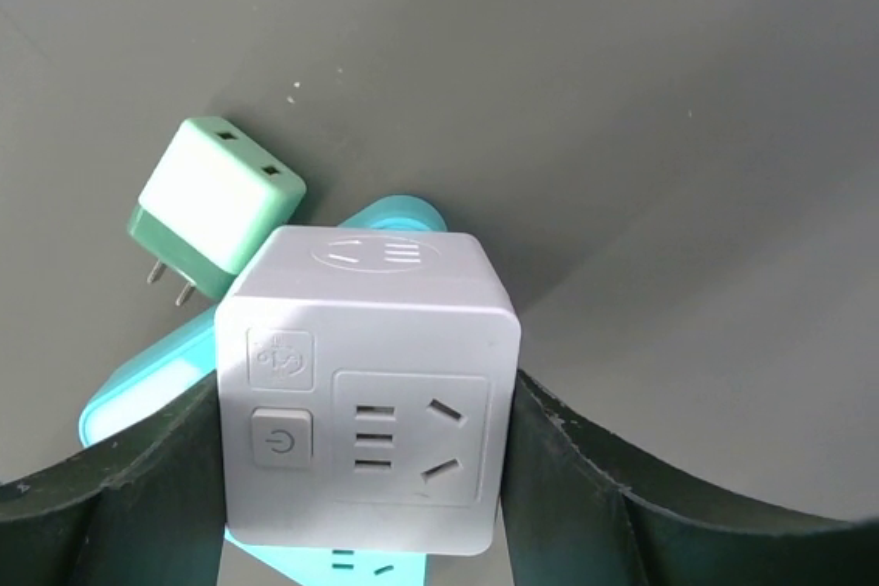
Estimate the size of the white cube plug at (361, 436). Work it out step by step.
Real span: about 7.4 cm
Edge pixels: (356, 549), (372, 232)
Apparent span = sqrt((372 - 356)^2 + (549 - 232)^2) = 317 px
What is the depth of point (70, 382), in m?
0.257
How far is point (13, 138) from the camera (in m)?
0.224
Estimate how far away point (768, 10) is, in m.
0.156
